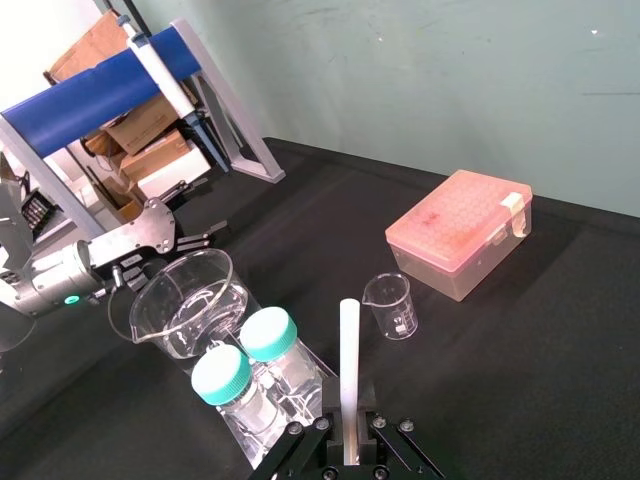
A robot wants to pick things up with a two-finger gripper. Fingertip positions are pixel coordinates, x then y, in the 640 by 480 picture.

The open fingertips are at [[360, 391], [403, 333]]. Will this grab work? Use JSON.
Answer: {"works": false, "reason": "finger_hits_object"}

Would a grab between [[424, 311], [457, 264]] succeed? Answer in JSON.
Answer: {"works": false, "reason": "finger_hits_object"}

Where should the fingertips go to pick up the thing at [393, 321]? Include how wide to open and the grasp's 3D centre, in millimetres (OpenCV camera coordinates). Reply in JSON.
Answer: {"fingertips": [[361, 323], [427, 298]], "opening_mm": 63, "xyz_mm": [63, 58, 352]}

